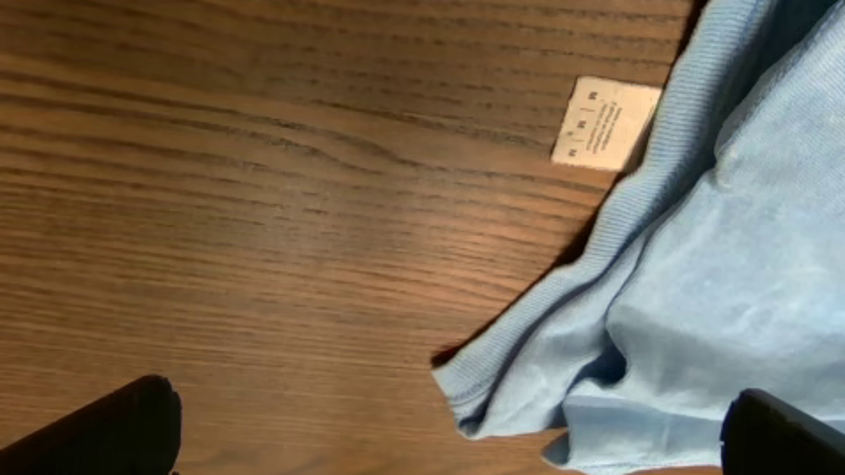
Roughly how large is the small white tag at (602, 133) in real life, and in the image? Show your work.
Actual size: about 2.6 cm
Edge pixels: (591, 167), (620, 81)
Size in the image = sqrt((620 - 591)^2 + (167 - 81)^2) = 91 px
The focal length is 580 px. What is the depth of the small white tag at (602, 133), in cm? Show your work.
Depth = focal length * actual size / size in the image = 580 * 2.6 / 91 = 16.6 cm
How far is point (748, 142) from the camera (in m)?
0.146
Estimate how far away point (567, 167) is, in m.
0.167
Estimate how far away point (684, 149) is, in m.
0.164
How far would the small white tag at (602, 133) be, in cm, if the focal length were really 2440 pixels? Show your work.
Depth = focal length * actual size / size in the image = 2440 * 2.6 / 91 = 69.7 cm
